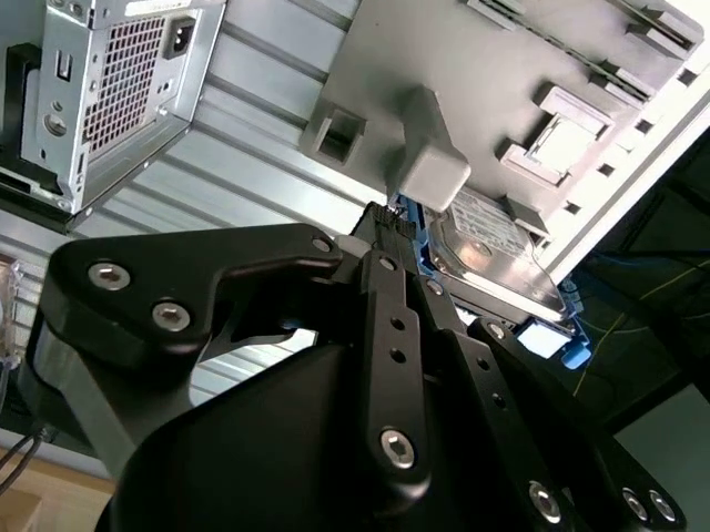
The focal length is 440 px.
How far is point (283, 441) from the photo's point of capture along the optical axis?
65 mm

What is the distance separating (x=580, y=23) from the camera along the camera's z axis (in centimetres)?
29.1

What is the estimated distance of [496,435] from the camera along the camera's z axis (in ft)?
0.245

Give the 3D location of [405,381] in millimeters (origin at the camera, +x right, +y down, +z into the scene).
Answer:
(9, 21, 79)

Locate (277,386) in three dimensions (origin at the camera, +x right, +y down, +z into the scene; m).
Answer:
(-0.013, 0.021, 0.074)

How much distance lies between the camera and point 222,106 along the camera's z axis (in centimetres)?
34.4

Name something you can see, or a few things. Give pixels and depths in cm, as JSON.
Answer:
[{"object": "disk", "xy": [489, 237], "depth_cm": 28.9}, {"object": "fixture tray", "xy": [531, 57], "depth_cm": 30.5}]

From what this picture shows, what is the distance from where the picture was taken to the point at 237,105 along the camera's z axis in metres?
0.343

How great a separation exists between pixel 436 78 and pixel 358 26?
66 mm

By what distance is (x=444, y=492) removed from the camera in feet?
0.227

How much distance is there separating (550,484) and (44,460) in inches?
45.71

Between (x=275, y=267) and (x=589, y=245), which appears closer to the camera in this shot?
(x=275, y=267)

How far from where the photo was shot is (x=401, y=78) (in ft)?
1.048

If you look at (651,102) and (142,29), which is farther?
(651,102)

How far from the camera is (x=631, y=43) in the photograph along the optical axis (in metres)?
0.294

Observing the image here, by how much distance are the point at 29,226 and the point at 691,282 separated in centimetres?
164.3

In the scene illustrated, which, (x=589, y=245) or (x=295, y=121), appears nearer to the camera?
(x=295, y=121)

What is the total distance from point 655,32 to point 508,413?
0.302 m
